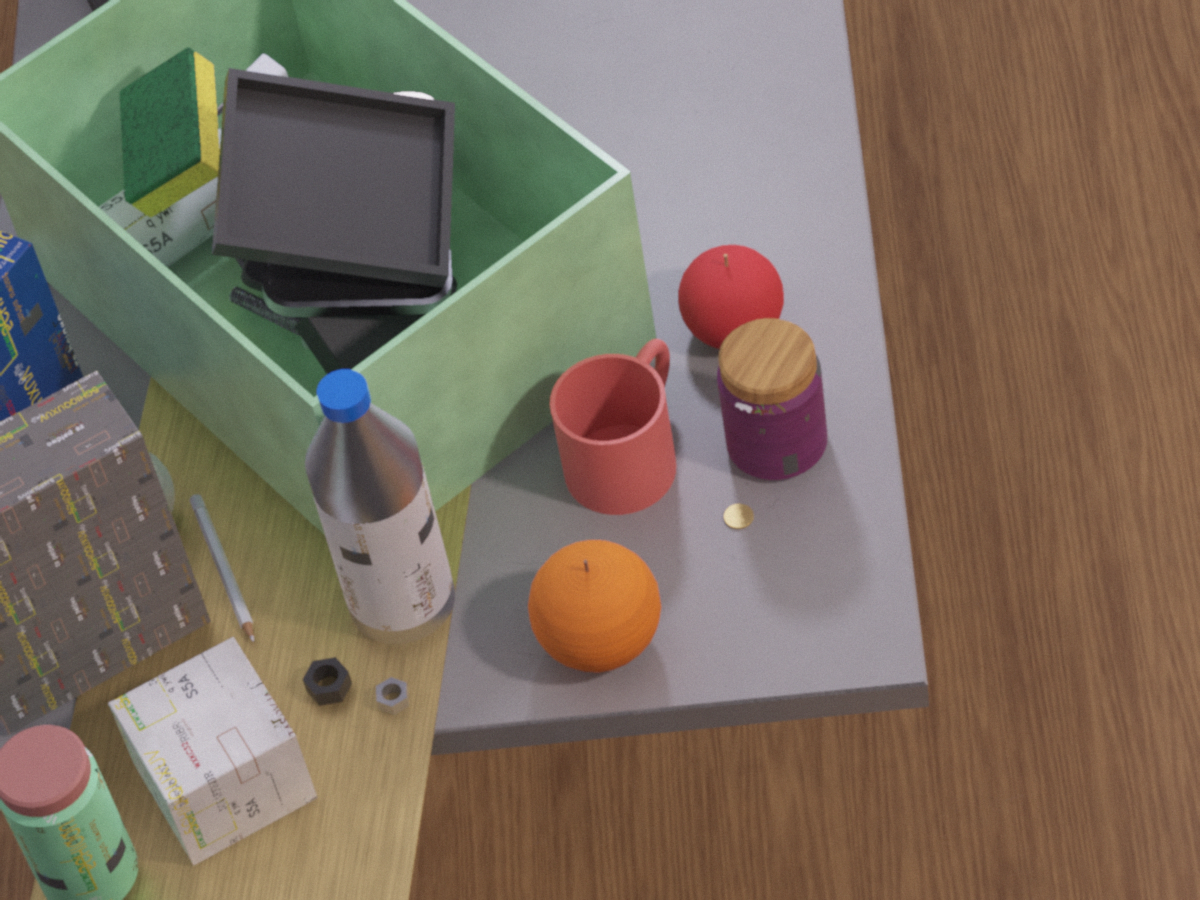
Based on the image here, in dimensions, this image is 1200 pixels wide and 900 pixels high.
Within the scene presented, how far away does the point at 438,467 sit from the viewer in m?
2.099

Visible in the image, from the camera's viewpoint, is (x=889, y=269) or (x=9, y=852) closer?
(x=9, y=852)

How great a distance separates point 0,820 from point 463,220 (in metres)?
0.916

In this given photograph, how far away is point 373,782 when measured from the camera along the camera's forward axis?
200.3 cm

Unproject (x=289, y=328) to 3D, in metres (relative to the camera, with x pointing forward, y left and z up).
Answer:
(2.217, 0.212, 0.083)

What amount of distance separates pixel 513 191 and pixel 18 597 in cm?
46.5

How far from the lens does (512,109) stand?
83.89 inches

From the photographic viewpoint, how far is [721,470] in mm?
2121

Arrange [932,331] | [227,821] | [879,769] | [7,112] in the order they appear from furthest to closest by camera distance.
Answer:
1. [932,331]
2. [879,769]
3. [7,112]
4. [227,821]

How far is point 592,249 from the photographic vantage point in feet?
6.817

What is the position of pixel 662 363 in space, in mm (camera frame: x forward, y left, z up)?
(2131, -41, 57)

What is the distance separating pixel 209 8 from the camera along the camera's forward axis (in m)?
2.270

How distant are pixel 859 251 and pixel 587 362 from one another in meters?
0.240

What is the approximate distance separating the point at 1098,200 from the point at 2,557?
1553mm

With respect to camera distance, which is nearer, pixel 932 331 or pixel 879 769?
pixel 879 769

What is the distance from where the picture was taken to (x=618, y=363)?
6.877 ft

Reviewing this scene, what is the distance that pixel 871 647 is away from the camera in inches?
79.68
